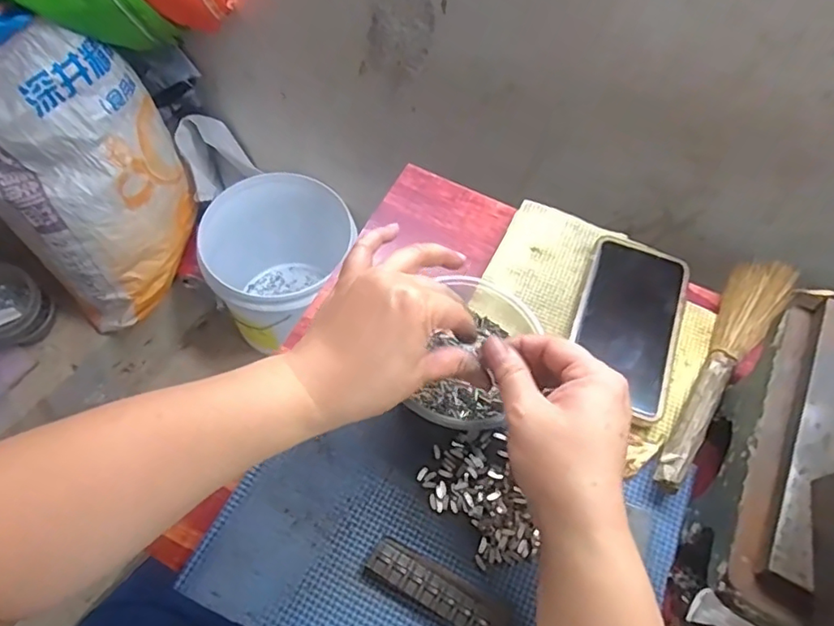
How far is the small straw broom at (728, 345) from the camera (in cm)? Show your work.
Opposite edges: (783, 262), (654, 479)
True span: about 18.7 cm
Span in the image = sqrt((783 - 654)^2 + (479 - 262)^2) = 252 px
Focal length: about 560 px
Depth = focal length * true span / span in the image = 560 * 18.7 / 252 = 41.6 cm
